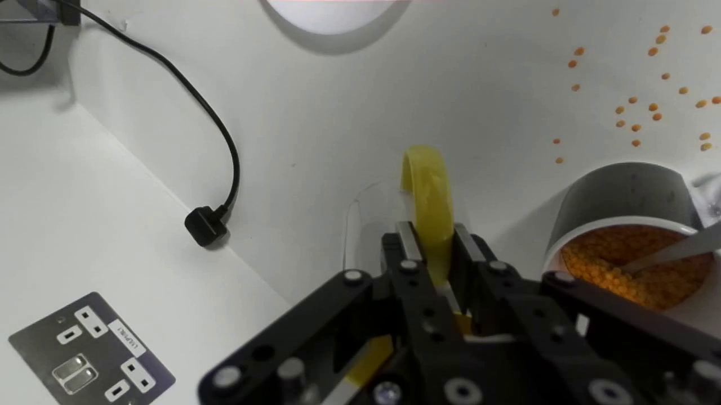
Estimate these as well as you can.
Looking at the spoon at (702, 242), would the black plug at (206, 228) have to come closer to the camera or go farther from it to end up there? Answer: closer
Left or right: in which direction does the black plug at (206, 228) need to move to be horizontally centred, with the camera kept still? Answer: right
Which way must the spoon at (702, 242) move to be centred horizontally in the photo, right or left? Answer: left
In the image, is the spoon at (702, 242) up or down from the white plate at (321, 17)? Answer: down
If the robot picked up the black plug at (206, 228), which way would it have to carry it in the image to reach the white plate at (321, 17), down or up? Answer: up
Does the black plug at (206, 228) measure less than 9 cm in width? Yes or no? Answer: yes
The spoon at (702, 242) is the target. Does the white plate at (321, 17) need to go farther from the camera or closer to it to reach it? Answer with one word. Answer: closer
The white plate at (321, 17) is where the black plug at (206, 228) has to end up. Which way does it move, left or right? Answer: right
